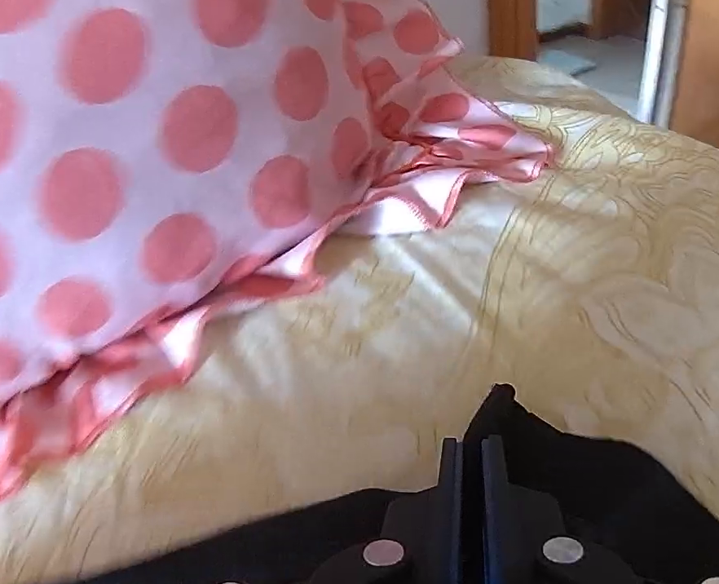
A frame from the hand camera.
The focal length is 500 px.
**What distance separates the yellow patterned bedspread located at column 718, row 286 from the camera? Answer in a sentence.**
I'd say 0.140 m.

**what is distance of the spot at pixel column 212, row 552 to the camera
Answer in a sentence.**
It's about 0.119 m away.

**Estimate the depth separation of the spot at pixel column 544, row 174 relative to the spot at pixel column 588, row 476. Tell me briefly.**
Close to 0.091 m.

**Estimate the camera's range to the spot at pixel column 260, row 228. Tell me briefly.**
Roughly 0.175 m.

**What is the true 3D distance from the yellow patterned bedspread located at column 718, row 286 to the spot at pixel column 588, row 476? Tell me briefly.**
0.090 m or so.

**From the camera's point of view, which is nearer: the spot at pixel column 324, row 210 or the spot at pixel column 258, row 475? Answer in a sentence.**
It's the spot at pixel column 258, row 475.

